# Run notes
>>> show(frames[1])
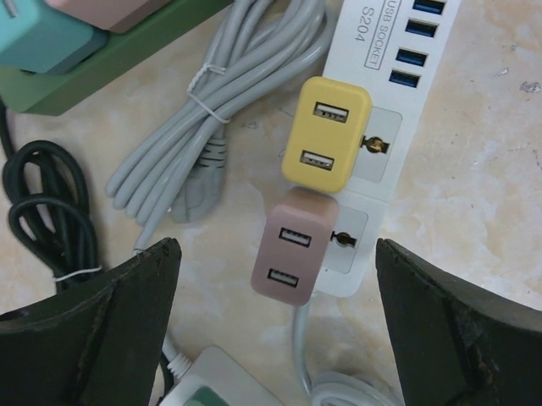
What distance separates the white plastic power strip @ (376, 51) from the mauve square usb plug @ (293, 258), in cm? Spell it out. ten centimetres
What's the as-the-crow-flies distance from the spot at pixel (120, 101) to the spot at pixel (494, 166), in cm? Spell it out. twenty-two centimetres
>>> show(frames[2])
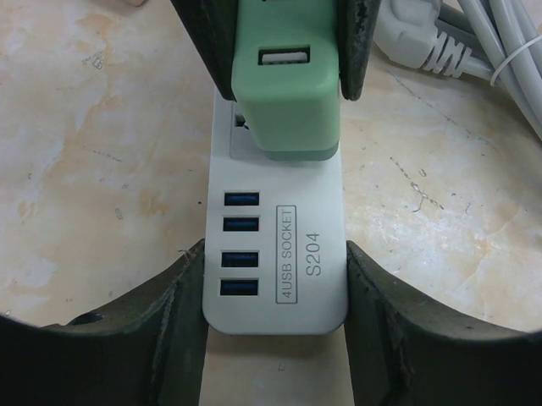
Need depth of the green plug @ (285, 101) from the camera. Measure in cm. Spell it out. nine centimetres
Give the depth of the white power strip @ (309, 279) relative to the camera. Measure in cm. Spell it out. twelve centimetres
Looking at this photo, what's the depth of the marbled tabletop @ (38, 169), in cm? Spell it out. seventeen centimetres
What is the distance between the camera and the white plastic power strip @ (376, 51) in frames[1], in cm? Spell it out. sixteen centimetres
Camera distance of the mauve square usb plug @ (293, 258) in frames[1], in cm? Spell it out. fourteen centimetres
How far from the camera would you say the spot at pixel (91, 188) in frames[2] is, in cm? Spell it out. seventeen centimetres
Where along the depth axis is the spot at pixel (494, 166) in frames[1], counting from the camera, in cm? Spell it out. nineteen centimetres
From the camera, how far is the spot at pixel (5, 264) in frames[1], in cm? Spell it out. twenty-nine centimetres
